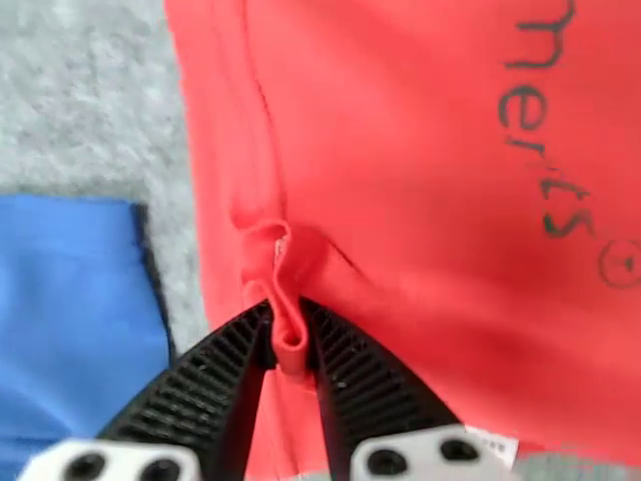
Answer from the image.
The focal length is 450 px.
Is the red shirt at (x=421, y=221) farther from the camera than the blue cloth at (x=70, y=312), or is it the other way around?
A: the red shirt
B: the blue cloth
B
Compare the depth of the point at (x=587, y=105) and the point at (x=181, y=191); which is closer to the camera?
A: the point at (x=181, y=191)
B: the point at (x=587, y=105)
B
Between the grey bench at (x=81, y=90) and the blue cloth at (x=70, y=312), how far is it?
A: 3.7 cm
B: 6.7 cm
B
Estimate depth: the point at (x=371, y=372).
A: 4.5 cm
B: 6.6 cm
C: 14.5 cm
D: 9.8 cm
D
